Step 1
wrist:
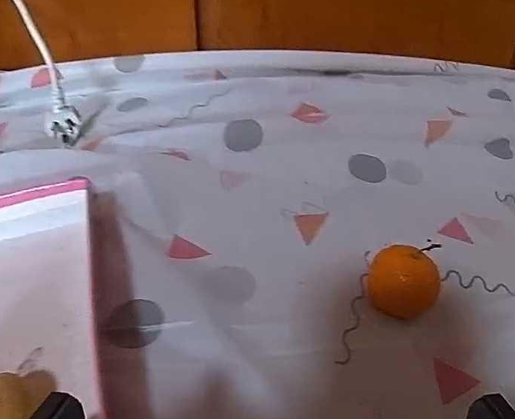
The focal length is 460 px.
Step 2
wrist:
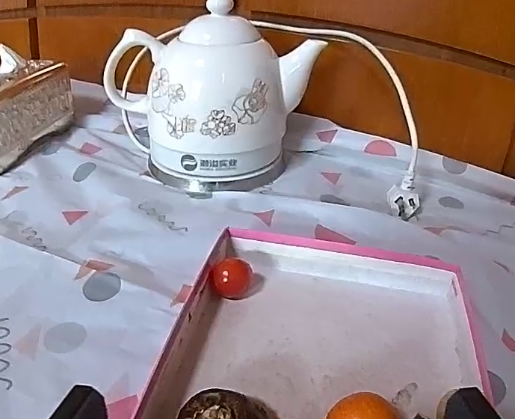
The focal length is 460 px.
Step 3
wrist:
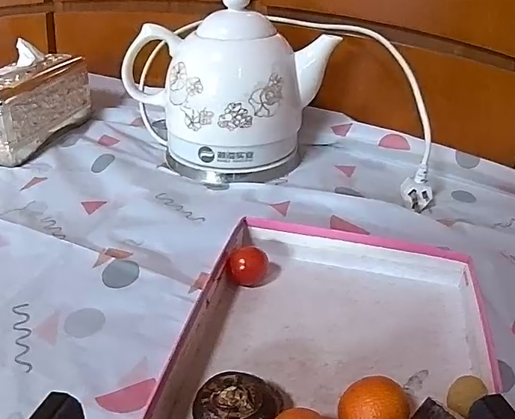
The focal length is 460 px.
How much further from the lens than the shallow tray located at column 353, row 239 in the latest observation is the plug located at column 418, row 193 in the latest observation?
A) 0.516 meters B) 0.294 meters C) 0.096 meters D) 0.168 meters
C
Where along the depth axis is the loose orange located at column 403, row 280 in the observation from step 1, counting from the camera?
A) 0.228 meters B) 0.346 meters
A
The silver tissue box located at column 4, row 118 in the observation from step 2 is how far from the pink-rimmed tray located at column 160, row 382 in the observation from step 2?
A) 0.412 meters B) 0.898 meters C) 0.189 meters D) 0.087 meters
A
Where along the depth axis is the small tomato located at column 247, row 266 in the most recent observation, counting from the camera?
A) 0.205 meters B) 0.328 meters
B
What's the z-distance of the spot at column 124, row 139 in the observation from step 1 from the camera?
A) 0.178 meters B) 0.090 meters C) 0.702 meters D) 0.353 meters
D
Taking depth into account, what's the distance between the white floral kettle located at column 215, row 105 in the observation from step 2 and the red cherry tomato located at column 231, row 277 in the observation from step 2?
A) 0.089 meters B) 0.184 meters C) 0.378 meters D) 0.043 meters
B
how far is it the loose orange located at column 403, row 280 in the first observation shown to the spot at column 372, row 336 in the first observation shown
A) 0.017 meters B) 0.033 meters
B
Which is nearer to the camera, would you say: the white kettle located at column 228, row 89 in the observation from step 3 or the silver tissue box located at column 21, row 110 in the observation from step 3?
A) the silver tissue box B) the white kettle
B
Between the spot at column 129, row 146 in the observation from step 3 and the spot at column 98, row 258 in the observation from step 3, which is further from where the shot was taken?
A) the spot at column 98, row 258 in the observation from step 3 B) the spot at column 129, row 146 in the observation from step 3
B
